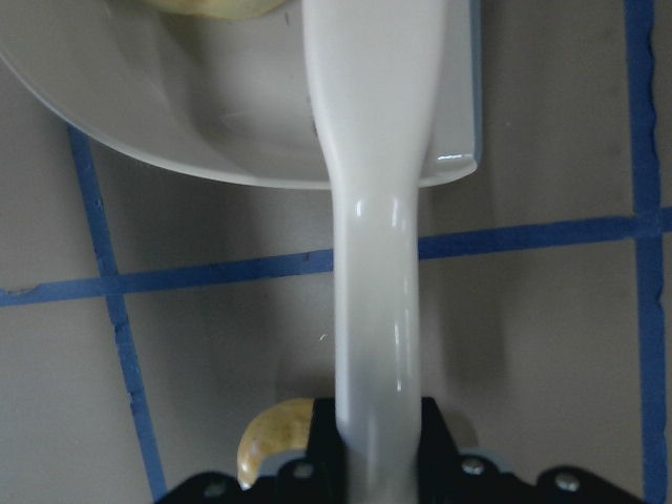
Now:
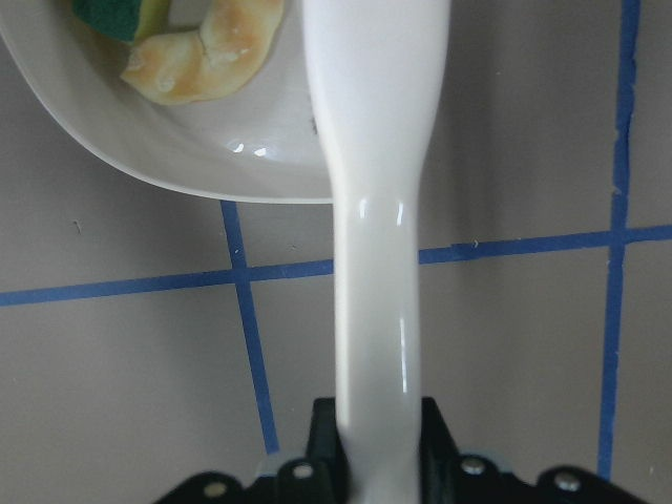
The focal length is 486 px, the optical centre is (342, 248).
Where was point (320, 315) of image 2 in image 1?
out of view
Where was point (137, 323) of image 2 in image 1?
out of view
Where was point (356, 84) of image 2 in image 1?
moved
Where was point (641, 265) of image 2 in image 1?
out of view
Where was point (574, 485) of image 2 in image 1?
on the gripper
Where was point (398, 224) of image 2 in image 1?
moved
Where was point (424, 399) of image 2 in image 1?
on the gripper
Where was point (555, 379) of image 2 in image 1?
out of view
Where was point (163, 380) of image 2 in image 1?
out of view
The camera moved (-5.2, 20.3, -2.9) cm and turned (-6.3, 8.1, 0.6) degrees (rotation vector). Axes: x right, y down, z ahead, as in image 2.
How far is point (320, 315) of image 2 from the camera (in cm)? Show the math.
Same point in image 1: out of view, so can't triangulate
Depth ≈ 32.6 cm
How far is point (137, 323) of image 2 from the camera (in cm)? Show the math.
Same point in image 1: out of view, so can't triangulate
Depth ≈ 33.4 cm
